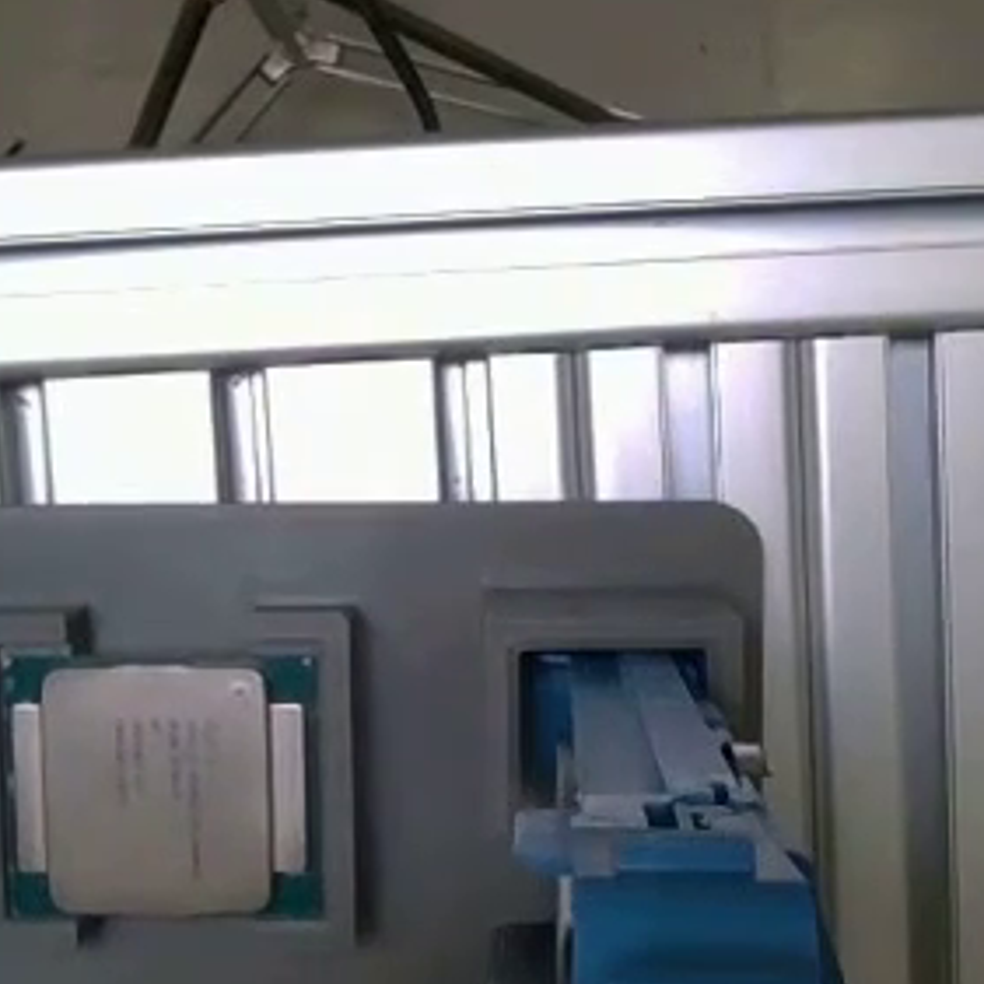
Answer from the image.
What would you say the width of the square silver processor chip is?
A: 2.4 centimeters
B: 3.8 centimeters
C: 1.5 centimeters
D: 5.9 centimeters
B

How far back from the lens is the square silver processor chip?
A: 36.5 centimeters
B: 22.9 centimeters
C: 58.2 centimeters
B

